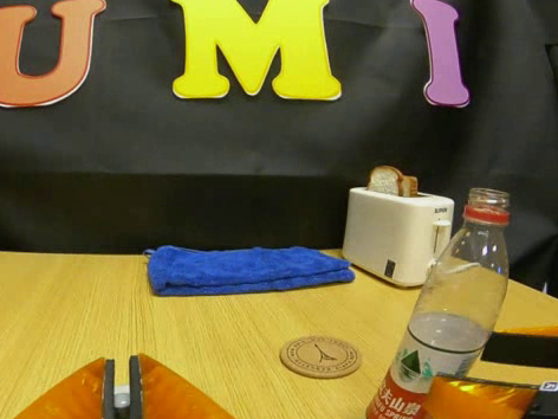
Q1. What margin of depth does the point at (407, 124) have over the point at (303, 387)?
A1. 439 mm.

Q2. How far does the camera sit from the point at (394, 161)?
A2. 764 mm.

Q3. Which of the point at (391, 268) and the point at (286, 169) is at the greater distance from the camera?
A3. The point at (286, 169).

Q4. What's the straight distance from the point at (394, 161) over to the point at (303, 387)?
A4. 575 mm.

Q5. Is the point at (332, 301) less than 250 mm from the camera?
A5. No.

Q6. Please tell me the depth of the point at (20, 225) as seen from the camera.
A6. 626 mm.

